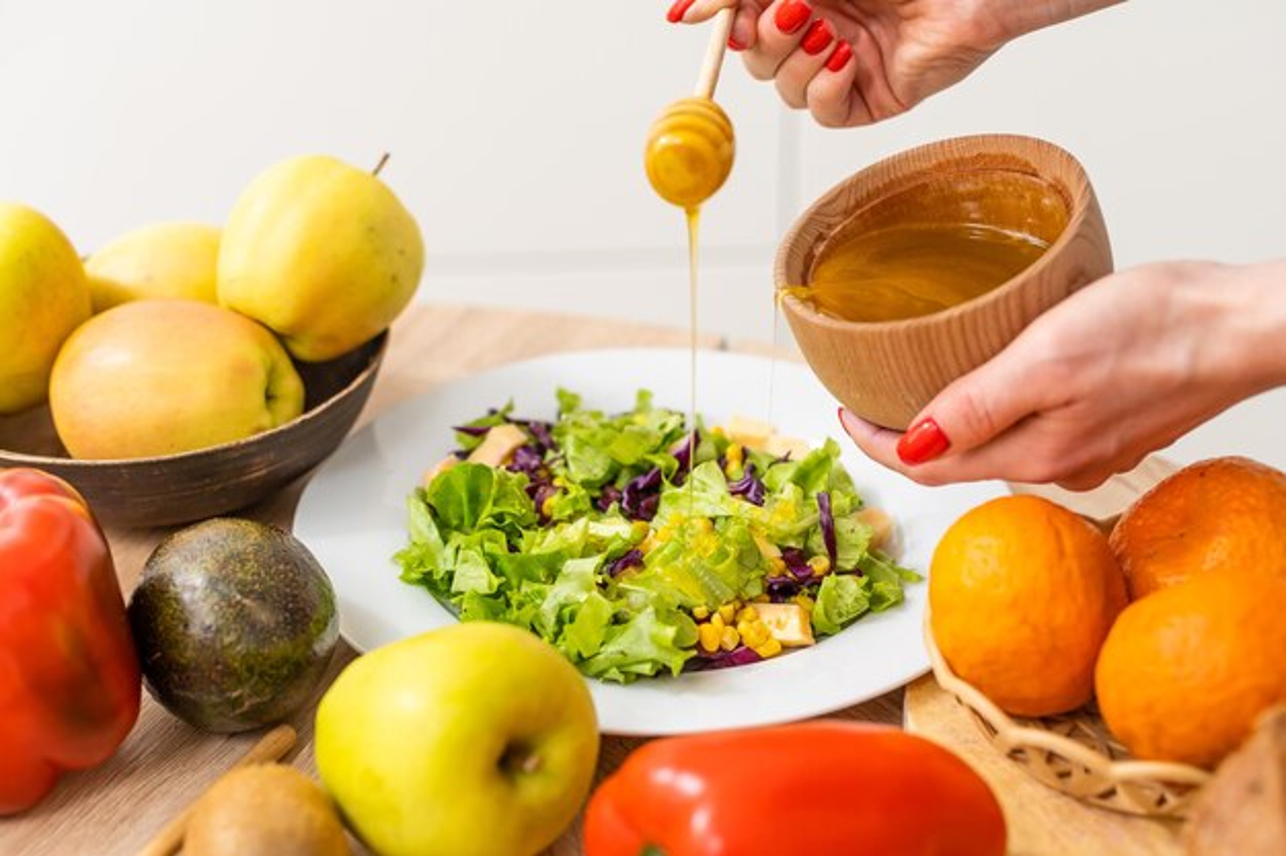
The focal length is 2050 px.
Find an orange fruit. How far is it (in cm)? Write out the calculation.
Position in the image: (1024, 602)
Edges: (1007, 497), (1042, 715)
Size in pixels = √((1042 − 1007)² + (715 − 497)²) = 221 px
Real size ≈ 7.1 cm
Depth = focal length × real size / size in pixels = 2050 × 7.1 / 221 = 65.9 cm
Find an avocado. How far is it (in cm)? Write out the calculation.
Position in the image: (233, 625)
Edges: (224, 518), (241, 729)
Size in pixels = √((241 − 224)² + (729 − 518)²) = 212 px
Real size ≈ 7.3 cm
Depth = focal length × real size / size in pixels = 2050 × 7.3 / 212 = 70.6 cm
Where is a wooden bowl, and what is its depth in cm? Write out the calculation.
Position in the image: (960, 329)
Edges: (812, 366), (1079, 165)
Size in pixels = √((1079 − 812)² + (366 − 165)²) = 334 px
Real size ≈ 11.3 cm
Depth = focal length × real size / size in pixels = 2050 × 11.3 / 334 = 69.4 cm
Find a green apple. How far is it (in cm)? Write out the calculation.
Position in the image: (169, 380)
Edges: (50, 391), (294, 370)
Size in pixels = √((294 − 50)² + (391 − 370)²) = 245 px
Real size ≈ 9.8 cm
Depth = focal length × real size / size in pixels = 2050 × 9.8 / 245 = 82.0 cm
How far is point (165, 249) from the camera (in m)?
0.892
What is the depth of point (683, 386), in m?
0.955
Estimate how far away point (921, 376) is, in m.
0.673
